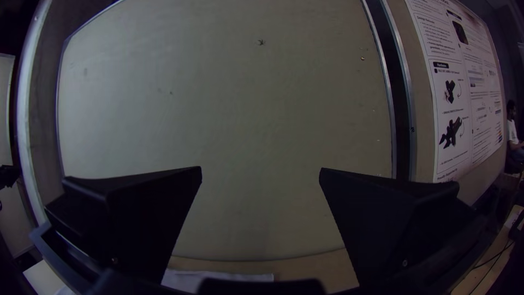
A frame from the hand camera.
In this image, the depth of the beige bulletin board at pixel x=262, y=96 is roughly 50.1 centimetres.
